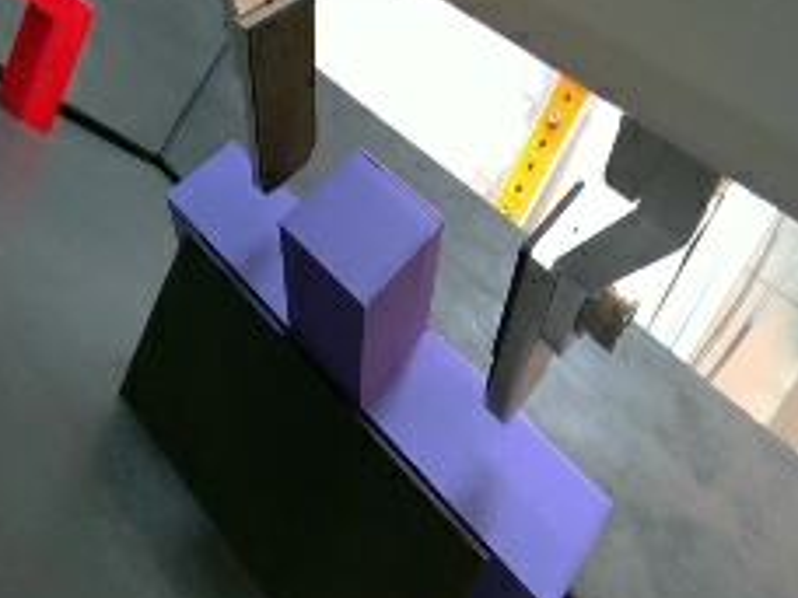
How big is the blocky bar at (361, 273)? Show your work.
Actual span ≈ 4.7 cm
Edges: (294, 206), (422, 334)
Span in pixels = √((422 - 294)² + (334 - 206)²) = 181 px
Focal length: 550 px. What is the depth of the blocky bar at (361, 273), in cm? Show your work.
Depth = focal length × actual span / span in pixels = 550 × 4.7 / 181 = 14.3 cm
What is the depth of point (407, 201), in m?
0.141
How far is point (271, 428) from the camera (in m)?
0.161
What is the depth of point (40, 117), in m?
0.345
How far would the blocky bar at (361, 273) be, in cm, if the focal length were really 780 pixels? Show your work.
Depth = focal length × actual span / span in pixels = 780 × 4.7 / 181 = 20.3 cm
